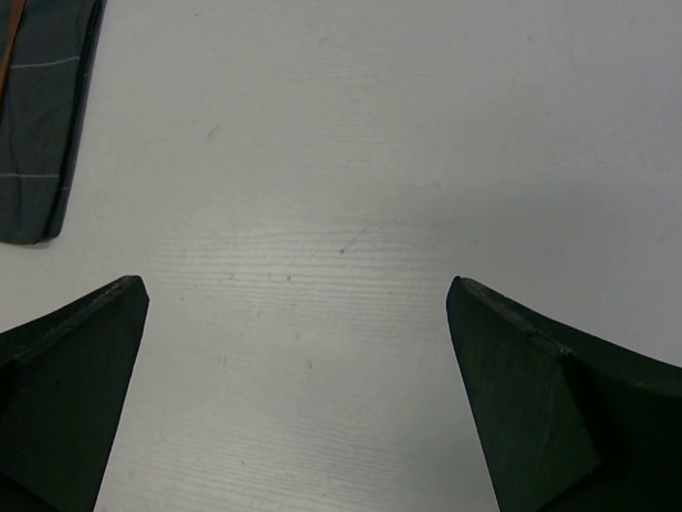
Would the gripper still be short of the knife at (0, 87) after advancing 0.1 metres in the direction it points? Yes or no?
yes

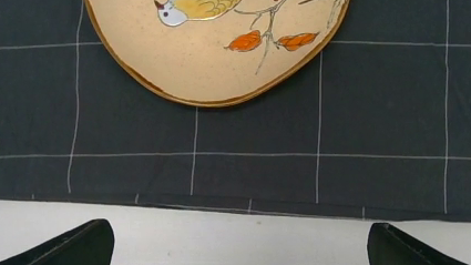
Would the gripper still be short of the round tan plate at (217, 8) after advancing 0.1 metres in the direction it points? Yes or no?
yes

